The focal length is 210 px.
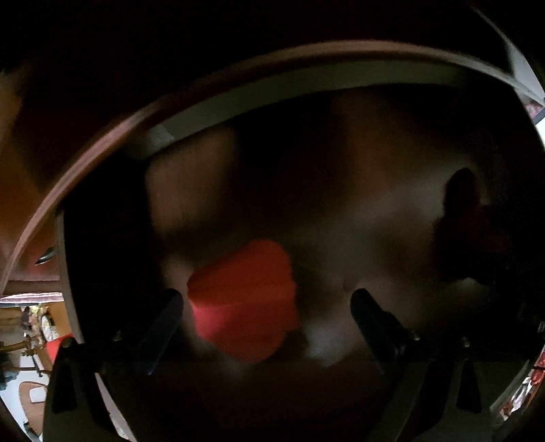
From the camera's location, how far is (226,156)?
13.2cm

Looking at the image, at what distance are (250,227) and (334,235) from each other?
0.051 metres

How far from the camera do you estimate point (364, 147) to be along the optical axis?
0.402 ft

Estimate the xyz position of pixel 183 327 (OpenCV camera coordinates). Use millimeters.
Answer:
(-57, 65, 124)

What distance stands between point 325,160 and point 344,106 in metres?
0.052

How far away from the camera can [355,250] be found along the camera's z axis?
0.117m

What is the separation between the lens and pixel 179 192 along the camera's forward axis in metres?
0.134

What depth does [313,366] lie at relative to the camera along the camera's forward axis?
11.3cm

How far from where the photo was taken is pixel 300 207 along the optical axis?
12.5 cm

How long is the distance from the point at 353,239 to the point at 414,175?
6.8 cm

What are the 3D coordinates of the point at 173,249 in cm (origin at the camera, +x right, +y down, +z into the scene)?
(-6.3, 1.1, 13.0)

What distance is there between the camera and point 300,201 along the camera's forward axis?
12.5 cm

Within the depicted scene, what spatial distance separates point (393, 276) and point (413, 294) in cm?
2.2

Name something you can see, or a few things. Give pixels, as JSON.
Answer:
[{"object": "drawer", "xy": [306, 80]}]

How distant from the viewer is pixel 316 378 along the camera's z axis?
11.1 centimetres
